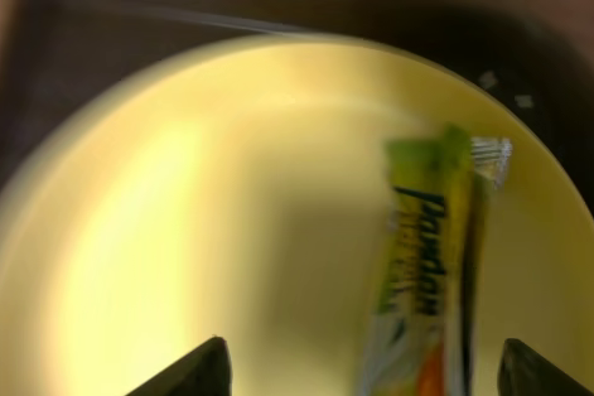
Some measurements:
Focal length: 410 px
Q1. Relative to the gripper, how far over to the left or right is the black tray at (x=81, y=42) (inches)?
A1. 4 in to the left to line up with the black tray.

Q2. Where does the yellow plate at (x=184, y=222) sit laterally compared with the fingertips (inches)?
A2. 2 in to the left, roughly.

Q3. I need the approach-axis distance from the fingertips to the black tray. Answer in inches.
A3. The black tray: 3 in.

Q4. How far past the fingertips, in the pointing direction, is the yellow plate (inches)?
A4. 2 in along the approach axis.

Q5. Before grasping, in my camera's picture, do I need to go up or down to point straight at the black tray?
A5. Up, in the camera frame.

